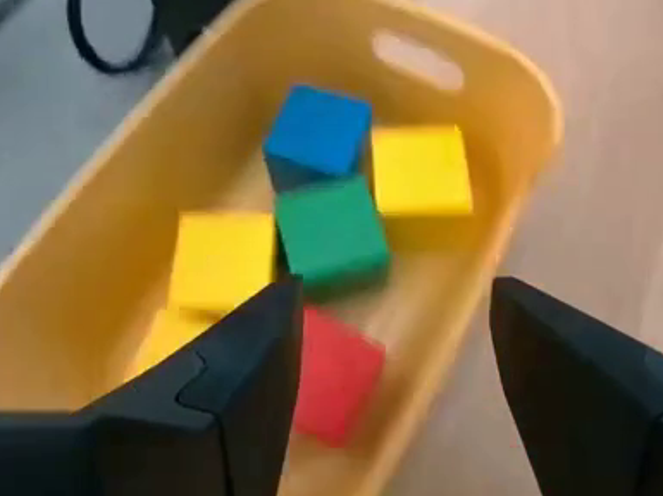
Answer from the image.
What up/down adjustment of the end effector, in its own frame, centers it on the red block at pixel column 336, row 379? Down: 0.035 m
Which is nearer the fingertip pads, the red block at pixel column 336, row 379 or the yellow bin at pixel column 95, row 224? The red block
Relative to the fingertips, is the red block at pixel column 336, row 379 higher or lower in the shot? Lower
